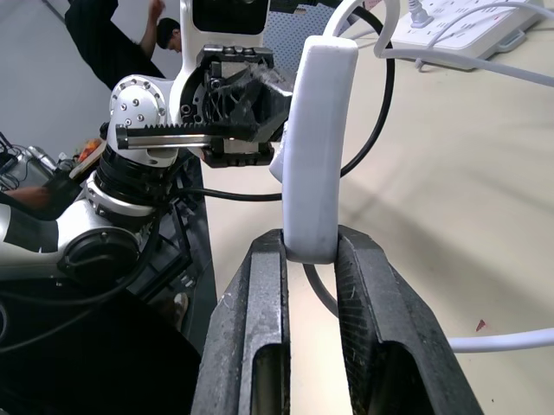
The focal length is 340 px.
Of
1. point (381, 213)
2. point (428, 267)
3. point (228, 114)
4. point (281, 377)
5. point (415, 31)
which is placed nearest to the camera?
point (281, 377)

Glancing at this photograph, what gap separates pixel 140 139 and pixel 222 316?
0.125 metres

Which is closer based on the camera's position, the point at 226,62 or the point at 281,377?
the point at 281,377

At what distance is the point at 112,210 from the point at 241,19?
19.6cm

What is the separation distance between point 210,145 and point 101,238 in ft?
0.570

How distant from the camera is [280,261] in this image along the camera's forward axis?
0.250 ft

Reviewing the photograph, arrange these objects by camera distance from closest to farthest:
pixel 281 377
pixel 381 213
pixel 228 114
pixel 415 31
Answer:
pixel 281 377 < pixel 228 114 < pixel 381 213 < pixel 415 31

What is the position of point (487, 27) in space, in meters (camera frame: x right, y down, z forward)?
(0.205, -0.173, 0.322)

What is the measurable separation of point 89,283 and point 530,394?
1.068ft

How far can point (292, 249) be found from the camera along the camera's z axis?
9.0 cm

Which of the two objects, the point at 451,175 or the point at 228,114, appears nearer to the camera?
the point at 228,114

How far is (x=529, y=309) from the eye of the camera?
176 mm

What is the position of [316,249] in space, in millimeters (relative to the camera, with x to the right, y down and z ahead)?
(11, 11, 89)

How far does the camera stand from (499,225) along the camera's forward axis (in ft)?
0.710

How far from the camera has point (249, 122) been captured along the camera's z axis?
162 mm

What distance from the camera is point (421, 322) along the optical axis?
6.3cm

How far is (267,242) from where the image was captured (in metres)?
0.084

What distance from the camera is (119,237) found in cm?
30.1

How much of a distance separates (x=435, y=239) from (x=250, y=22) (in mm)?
184

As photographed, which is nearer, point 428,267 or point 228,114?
point 228,114

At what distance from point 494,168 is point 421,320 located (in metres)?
0.232

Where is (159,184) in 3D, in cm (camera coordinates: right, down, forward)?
(-9.9, -2.0, 29.8)

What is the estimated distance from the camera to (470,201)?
0.240 metres
